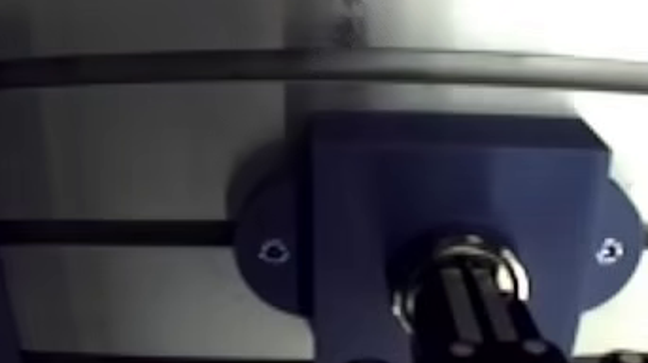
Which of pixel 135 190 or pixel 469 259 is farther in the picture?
pixel 135 190

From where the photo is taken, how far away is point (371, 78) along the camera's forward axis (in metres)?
0.192

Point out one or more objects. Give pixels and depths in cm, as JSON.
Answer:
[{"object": "bearing", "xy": [511, 267], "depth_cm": 17.6}]

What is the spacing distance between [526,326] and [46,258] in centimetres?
14.5

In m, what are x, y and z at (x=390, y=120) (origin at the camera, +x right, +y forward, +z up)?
(0.017, 0.186, 0.016)

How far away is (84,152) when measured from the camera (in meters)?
0.198

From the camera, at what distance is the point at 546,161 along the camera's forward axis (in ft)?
0.566

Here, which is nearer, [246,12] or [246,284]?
[246,12]

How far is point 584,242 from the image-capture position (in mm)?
180

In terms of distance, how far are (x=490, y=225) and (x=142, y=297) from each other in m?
0.108

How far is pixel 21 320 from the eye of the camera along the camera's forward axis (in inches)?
8.74

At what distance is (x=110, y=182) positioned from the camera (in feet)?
0.662

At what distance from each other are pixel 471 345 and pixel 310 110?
8.3 centimetres

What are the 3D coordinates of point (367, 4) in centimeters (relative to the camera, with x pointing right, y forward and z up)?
(1.1, 18.1, 4.5)

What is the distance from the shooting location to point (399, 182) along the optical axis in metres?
0.175

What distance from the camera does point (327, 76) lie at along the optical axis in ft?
0.627

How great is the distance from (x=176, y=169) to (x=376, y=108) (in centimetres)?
5.8
